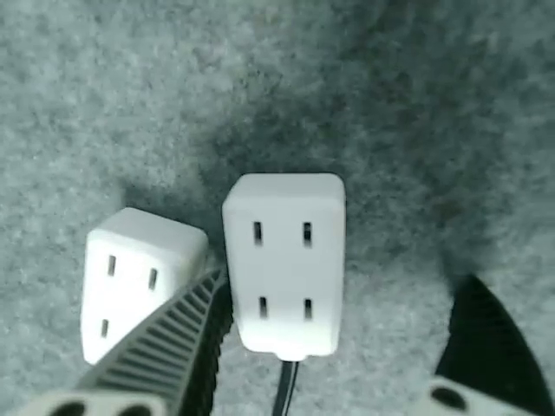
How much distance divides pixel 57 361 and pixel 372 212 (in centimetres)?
15.1

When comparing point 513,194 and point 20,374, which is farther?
point 20,374

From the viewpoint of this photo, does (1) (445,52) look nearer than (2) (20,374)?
Yes

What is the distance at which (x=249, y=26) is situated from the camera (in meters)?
0.105

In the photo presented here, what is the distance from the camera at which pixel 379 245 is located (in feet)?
0.406

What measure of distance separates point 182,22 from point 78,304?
115 millimetres

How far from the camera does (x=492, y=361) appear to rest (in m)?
0.083

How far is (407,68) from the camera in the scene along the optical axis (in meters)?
0.104

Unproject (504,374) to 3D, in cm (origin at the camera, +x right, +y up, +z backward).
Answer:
(4.8, -3.4, -7.9)

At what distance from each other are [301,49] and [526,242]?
8.7cm

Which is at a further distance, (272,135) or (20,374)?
(20,374)

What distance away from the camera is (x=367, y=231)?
123 millimetres

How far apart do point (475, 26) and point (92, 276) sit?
13.2cm

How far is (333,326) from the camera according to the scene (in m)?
0.118

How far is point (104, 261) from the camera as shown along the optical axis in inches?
4.93

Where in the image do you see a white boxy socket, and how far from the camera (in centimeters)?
(284, 260), 11.0 centimeters

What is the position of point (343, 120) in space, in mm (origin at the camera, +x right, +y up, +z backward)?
(21, 25, -111)

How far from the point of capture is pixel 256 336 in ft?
0.399
